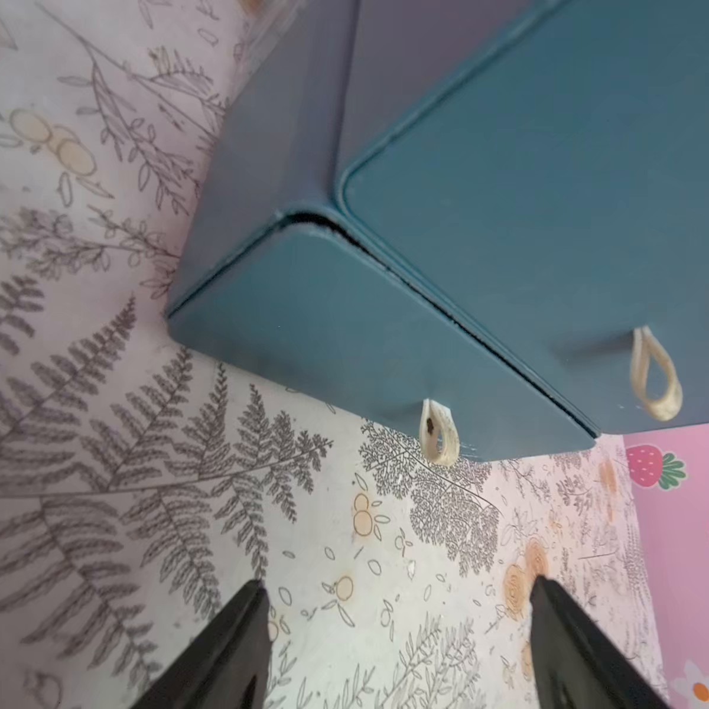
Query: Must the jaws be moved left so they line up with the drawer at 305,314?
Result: yes
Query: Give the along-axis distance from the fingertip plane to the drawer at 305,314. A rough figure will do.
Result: Roughly 4 centimetres.
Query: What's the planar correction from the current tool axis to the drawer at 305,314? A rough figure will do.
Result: Left 3 centimetres, then up 5 centimetres.
